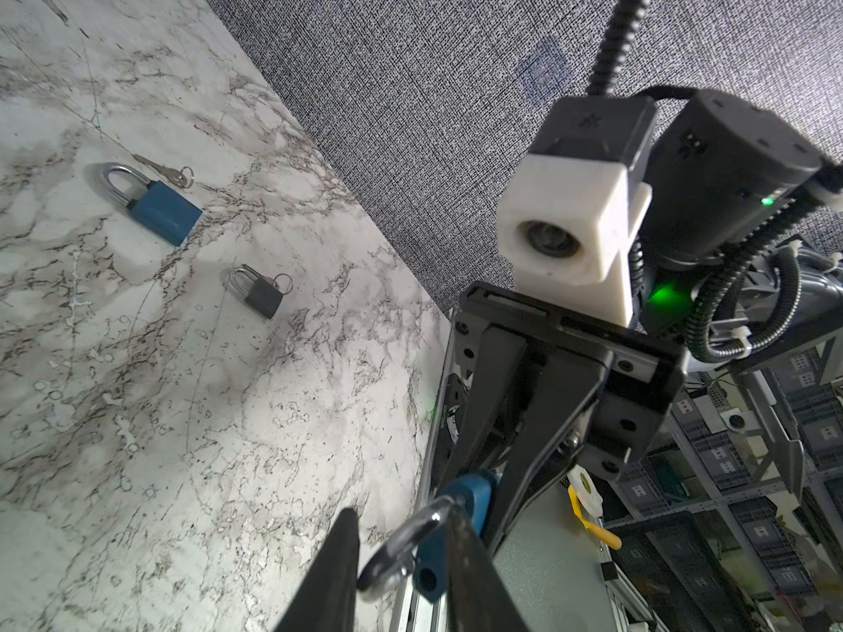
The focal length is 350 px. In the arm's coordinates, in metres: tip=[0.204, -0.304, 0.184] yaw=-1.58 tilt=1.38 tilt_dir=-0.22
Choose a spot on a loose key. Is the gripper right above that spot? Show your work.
Loose key: at (169, 174)
Spot straight below the gripper: (397, 528)
Error right in the picture ≈ -0.122 m
Error up in the picture ≈ 0.296 m
Picture right, in the arm's axes = (cos(yaw), sin(yaw)) = (cos(-1.58), sin(-1.58)) = (-0.009, -1.000)
Picture up, in the arm's axes = (-sin(yaw), cos(yaw)) = (1.000, -0.009)
Move = error right × picture right + error up × picture up = -0.122 × (-0.009, -1.000) + 0.296 × (1.000, -0.009) = (0.297, 0.119) m
Goal = tip + move = (0.204, -0.304) + (0.297, 0.119) = (0.501, -0.185) m
Length of the move = √(0.297² + 0.119²) = 0.320 m
Lined up (within 0.02 m)? 0.320 ≥ 0.02, so no
